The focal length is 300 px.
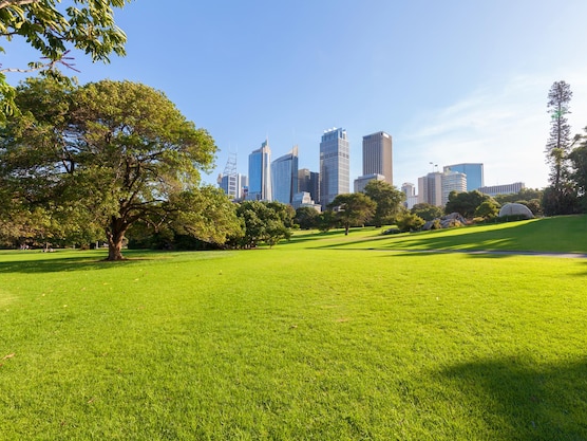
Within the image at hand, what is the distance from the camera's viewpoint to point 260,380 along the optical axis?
286 cm

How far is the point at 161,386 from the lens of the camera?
283cm

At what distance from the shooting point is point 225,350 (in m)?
3.53

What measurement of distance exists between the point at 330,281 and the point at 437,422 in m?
5.20

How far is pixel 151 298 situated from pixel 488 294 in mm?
6525

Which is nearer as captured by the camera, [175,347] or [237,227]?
[175,347]

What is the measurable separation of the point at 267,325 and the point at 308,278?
3719 mm

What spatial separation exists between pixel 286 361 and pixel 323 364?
1.29 feet

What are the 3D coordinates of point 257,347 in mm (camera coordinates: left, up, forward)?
(424, -1502, 3586)

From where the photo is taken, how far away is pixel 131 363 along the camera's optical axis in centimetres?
330

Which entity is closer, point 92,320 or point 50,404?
point 50,404

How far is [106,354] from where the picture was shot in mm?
3563

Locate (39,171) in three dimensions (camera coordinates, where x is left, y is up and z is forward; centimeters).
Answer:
(1049, 201, 1299)

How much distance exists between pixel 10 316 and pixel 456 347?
22.7ft

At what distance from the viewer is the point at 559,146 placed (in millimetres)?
51583

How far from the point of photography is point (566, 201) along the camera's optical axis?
1777 inches

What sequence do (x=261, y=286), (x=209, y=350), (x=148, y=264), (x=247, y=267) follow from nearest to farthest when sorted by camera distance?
(x=209, y=350)
(x=261, y=286)
(x=247, y=267)
(x=148, y=264)

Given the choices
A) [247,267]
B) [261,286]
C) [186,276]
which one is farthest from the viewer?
[247,267]

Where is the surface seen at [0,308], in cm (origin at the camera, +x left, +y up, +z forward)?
(558, -168, 602)

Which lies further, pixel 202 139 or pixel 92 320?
pixel 202 139

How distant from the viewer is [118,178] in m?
13.4

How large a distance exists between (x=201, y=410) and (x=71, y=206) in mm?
12318

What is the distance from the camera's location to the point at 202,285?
7.72m
